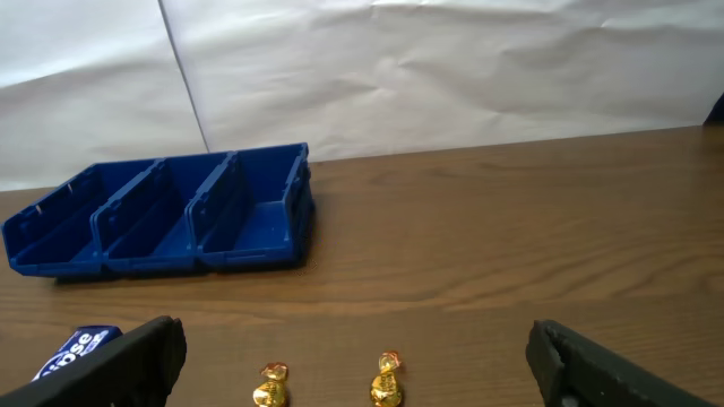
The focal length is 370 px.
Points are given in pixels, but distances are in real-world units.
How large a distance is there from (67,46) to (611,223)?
2.497 feet

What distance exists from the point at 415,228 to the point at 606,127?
391 mm

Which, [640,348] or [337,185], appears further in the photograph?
[337,185]

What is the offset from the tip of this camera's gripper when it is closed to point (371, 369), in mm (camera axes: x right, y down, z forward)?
(8, 92, 180)

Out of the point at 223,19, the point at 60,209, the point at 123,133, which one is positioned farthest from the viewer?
the point at 123,133

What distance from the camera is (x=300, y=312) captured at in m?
0.337

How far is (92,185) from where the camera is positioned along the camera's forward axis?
48.4 cm

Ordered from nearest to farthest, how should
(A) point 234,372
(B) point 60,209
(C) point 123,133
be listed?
1. (A) point 234,372
2. (B) point 60,209
3. (C) point 123,133

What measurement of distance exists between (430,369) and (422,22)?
44.6 cm

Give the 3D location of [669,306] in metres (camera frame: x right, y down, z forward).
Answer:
(0.250, 0.081, 0.297)

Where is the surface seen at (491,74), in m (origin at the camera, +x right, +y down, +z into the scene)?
(0.194, -0.196, 0.544)

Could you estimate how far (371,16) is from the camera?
1.672 feet

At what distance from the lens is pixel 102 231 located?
37.3cm

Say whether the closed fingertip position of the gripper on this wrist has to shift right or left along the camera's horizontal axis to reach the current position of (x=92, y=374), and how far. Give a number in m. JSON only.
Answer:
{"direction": "left", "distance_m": 0.048}

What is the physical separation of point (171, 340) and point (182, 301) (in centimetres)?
31.1

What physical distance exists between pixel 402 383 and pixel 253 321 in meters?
0.144

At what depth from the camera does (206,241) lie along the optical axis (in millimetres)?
378

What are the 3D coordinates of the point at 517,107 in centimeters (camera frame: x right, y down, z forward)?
(24.3, -15.3, 56.9)

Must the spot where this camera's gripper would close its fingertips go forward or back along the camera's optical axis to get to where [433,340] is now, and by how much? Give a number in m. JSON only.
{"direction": "forward", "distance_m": 0.195}

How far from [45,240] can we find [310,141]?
1.197 feet

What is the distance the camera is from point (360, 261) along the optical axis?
0.390 meters

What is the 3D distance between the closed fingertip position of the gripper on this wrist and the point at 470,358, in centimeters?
21.3

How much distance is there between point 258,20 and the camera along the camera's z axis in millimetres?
516

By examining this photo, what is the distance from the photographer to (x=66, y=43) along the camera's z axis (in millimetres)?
539

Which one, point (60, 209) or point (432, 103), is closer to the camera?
point (60, 209)

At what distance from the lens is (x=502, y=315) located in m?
0.308
